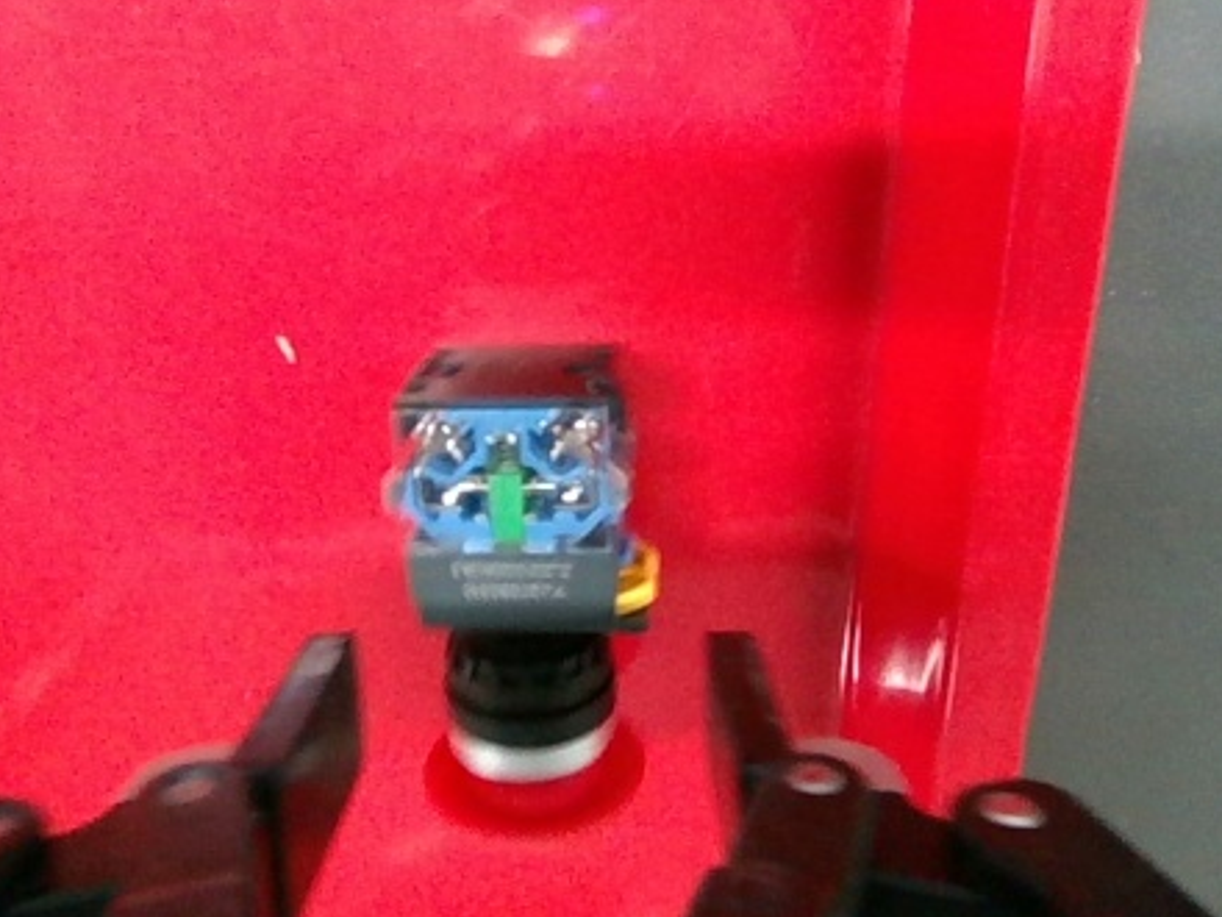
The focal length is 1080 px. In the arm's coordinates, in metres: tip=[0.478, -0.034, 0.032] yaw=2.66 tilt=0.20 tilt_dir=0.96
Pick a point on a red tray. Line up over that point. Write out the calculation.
Red tray: pixel (212, 37)
Going straight down, the gripper lands at: (536, 703)
Error right in the picture: about -0.050 m
Error up in the picture: about 0.104 m
Picture right, in the arm's axes = (cos(yaw), sin(yaw)) = (cos(2.66), sin(2.66)) = (-0.886, 0.463)
Picture up, in the arm's axes = (-sin(yaw), cos(yaw)) = (-0.463, -0.886)
Move = error right * picture right + error up * picture up = -0.050 * (-0.886, 0.463) + 0.104 * (-0.463, -0.886) = (-0.004, -0.115) m
Target = tip + move = (0.478, -0.034) + (-0.004, -0.115) = (0.474, -0.149) m
Distance to move = sqrt((-0.004)^2 + (-0.115)^2) = 0.115 m
Lined up already (within 0.02 m)? 0.115 >= 0.02, so no
